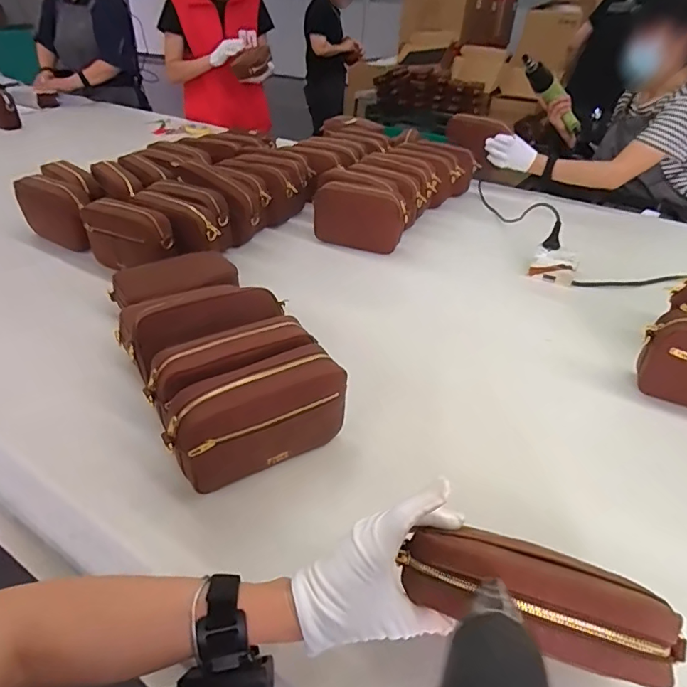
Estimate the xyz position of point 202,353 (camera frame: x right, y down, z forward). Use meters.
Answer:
(-0.157, 0.011, 0.537)

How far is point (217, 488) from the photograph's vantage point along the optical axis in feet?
1.743

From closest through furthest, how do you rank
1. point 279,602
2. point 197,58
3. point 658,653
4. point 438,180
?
point 658,653 → point 279,602 → point 438,180 → point 197,58

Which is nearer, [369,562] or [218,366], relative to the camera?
[369,562]

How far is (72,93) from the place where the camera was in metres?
1.925

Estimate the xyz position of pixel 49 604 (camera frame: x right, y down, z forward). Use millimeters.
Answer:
(-194, 172, 319)

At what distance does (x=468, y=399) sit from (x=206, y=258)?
48.4cm

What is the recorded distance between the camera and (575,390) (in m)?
0.723

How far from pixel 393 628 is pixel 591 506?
385 mm

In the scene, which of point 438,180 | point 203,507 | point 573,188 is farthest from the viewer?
point 573,188

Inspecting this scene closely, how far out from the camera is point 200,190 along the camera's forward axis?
3.053 feet

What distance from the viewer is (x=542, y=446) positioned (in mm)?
679

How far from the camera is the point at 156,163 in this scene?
41.64 inches

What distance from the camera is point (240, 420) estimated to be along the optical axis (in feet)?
1.577

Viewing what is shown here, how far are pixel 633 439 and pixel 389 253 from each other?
564 millimetres

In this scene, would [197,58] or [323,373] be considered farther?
[197,58]

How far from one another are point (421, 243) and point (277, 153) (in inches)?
16.09

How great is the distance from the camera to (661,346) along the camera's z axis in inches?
24.99

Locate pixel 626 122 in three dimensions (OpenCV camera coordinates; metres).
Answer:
(0.762, -0.595, 1.302)

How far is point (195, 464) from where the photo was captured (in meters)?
0.479

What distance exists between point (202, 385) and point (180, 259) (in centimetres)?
38.9

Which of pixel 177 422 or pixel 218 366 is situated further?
pixel 218 366

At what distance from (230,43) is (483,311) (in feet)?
4.875
